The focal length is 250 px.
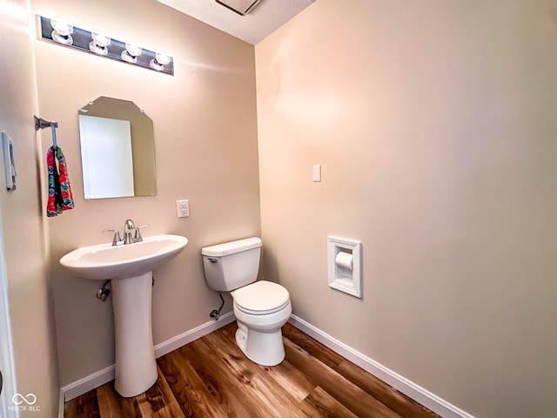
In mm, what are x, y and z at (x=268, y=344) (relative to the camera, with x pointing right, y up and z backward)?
(-67, -903, -1636)

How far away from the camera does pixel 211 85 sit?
1.87 meters

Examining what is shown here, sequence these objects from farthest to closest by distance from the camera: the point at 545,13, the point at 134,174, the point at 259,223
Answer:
the point at 259,223, the point at 134,174, the point at 545,13

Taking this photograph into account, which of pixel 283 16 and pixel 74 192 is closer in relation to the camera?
pixel 74 192

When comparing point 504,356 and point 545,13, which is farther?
point 504,356

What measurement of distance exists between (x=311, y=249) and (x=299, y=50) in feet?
4.73

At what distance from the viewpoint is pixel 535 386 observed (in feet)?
3.30

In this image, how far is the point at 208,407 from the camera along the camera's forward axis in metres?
1.34

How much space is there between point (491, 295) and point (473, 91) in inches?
35.5

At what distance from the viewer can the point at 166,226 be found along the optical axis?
5.58 ft

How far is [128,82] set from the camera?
1514 millimetres

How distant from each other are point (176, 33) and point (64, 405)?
2.36 metres

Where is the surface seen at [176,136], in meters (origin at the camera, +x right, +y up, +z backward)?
(-0.71, 0.51, -1.71)

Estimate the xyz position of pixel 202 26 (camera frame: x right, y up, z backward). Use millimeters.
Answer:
(-557, 1335, -1795)

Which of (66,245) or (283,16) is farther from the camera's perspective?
(283,16)

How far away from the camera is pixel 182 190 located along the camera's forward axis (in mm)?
1761

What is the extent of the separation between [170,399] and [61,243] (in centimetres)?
106

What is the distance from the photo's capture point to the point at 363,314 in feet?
5.14

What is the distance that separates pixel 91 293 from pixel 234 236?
998mm

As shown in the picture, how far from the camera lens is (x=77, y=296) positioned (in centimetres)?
140

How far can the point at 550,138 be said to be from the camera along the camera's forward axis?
91cm

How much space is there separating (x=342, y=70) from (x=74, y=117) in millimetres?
1570

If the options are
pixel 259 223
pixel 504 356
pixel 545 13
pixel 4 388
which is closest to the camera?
pixel 4 388
